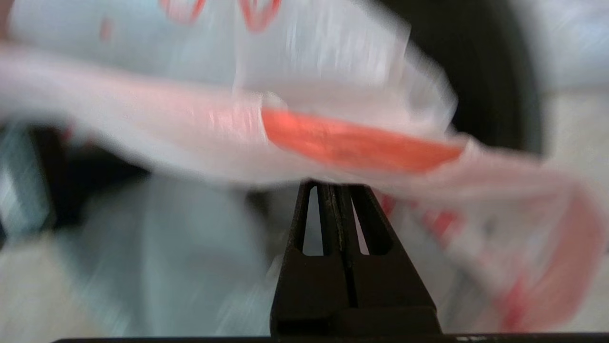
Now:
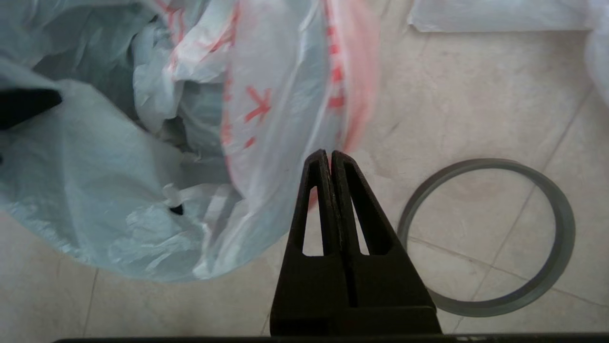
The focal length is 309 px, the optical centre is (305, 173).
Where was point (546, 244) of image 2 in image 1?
out of view
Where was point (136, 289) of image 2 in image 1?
out of view
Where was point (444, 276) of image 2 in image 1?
out of view
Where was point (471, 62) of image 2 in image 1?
[561, 123]
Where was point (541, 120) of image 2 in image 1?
out of view
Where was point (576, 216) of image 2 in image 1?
out of view
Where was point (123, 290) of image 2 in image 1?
out of view
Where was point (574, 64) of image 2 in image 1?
out of view
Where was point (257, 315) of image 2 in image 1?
out of view
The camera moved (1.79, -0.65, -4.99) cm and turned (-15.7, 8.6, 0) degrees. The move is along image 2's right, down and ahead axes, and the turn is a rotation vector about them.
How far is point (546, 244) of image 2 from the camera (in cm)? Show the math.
Match in image 1: out of view, so can't triangulate
Estimated depth ≈ 46.6 cm
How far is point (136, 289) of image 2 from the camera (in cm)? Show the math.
Match in image 1: out of view, so can't triangulate
Estimated depth ≈ 53.4 cm
